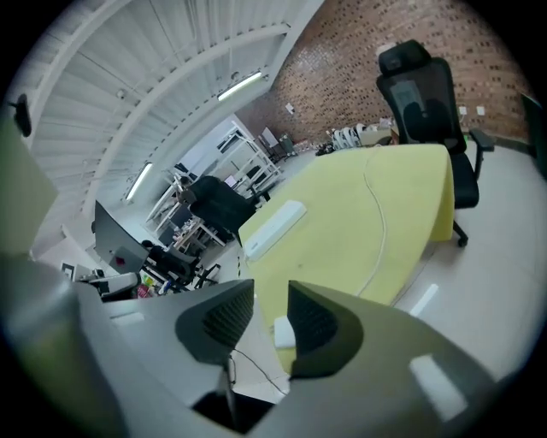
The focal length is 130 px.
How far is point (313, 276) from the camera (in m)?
0.22
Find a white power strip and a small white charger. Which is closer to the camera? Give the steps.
White power strip: at (276, 228), depth ≈ 35.9 cm
Small white charger: at (283, 333), depth ≈ 15.5 cm
Depths: 15.5 < 35.9
Closer: small white charger
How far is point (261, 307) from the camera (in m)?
0.23
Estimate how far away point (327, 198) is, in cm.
35.5
